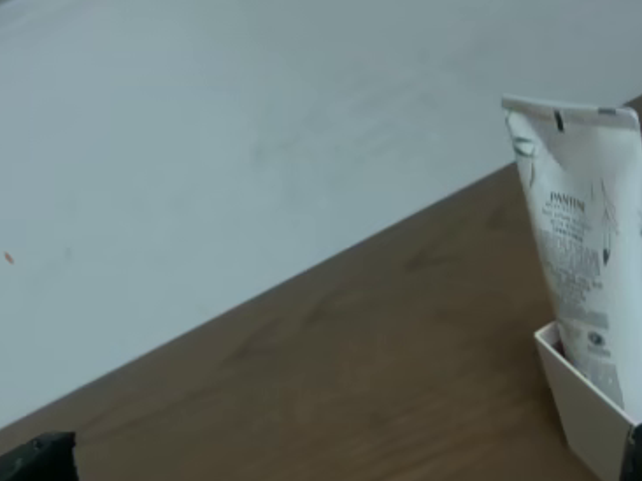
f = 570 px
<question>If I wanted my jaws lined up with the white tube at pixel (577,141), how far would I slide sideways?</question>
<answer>Right 0.089 metres.</answer>
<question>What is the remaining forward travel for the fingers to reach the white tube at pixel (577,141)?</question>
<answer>0.137 metres.</answer>
